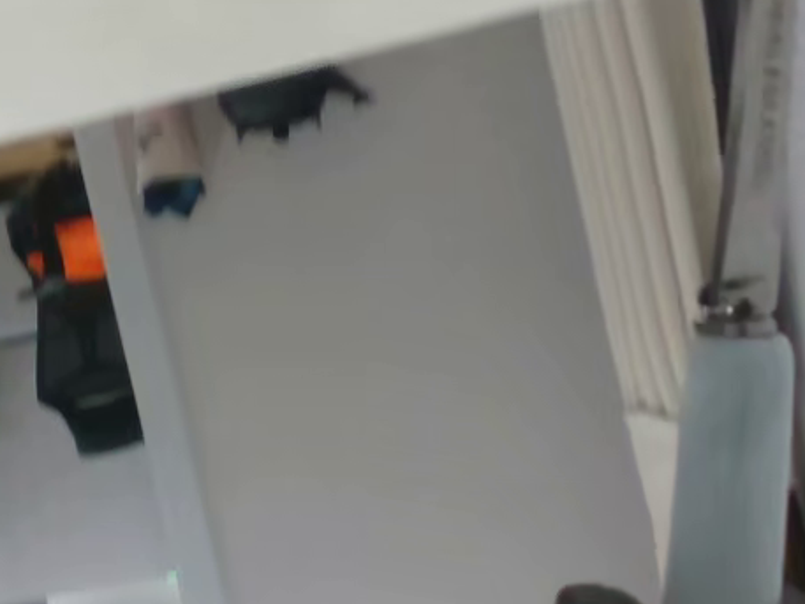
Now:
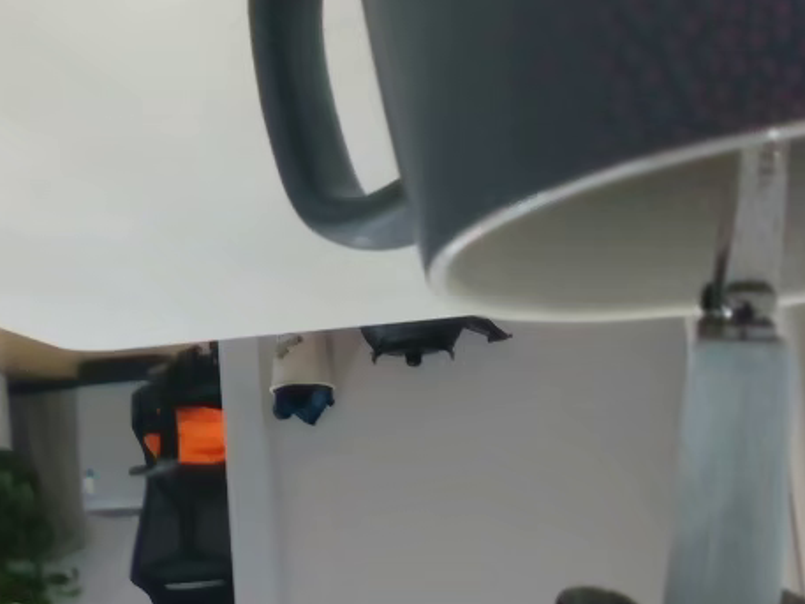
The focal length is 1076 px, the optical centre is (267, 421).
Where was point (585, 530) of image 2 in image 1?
[469, 287]
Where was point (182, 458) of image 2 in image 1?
[68, 274]
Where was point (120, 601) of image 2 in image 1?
[33, 424]
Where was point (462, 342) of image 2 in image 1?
[327, 110]
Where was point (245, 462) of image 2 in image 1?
[124, 266]
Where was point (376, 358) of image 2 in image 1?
[241, 139]
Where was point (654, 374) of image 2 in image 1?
[521, 117]
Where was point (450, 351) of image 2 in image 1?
[316, 119]
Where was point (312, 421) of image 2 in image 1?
[186, 214]
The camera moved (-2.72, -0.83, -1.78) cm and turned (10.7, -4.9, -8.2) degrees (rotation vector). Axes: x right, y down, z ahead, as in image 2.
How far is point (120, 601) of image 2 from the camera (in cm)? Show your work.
Same point in image 1: (33, 424)
Lens distortion: small
Without the rotation = (33, 424) rotated by (-10.7, 4.9, 8.2) degrees = (113, 598)
Shift in x = 113 - 120 = -7 px, too small to triangulate
Depth by eye ≈ 500.8 cm
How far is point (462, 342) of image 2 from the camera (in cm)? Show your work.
Same point in image 1: (327, 110)
Lens distortion: small
Without the rotation = (327, 110) rotated by (-10.7, 4.9, 8.2) degrees = (445, 334)
Shift in x = 445 - 462 = -17 px
Pixels from centre = 445 - 267 = 178 px
Depth = (focal length × move right - pixels from centre × move ahead) / shift = (1076 × (-2.72) - 178 × (-1.78)) / (-17) = (-2926.72 - (-316.84)) / (-17) = -2609.88 / (-17) = 153.5 cm
